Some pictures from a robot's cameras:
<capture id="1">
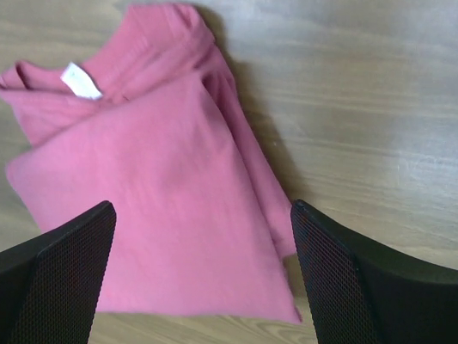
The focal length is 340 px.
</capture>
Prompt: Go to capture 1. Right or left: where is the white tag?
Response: left

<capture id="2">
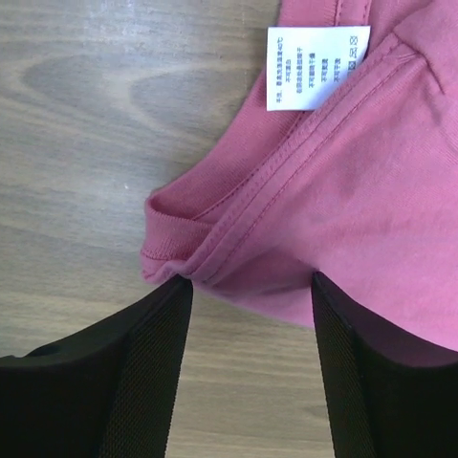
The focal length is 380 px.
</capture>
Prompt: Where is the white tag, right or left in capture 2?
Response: right

